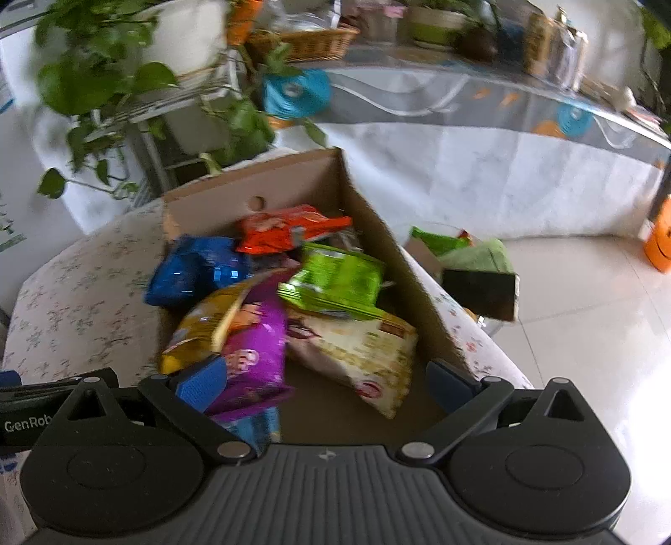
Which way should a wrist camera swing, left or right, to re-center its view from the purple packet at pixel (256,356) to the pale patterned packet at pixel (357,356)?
right
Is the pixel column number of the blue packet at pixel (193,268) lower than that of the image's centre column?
yes
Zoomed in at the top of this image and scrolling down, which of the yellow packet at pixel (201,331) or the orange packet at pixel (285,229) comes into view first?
the orange packet
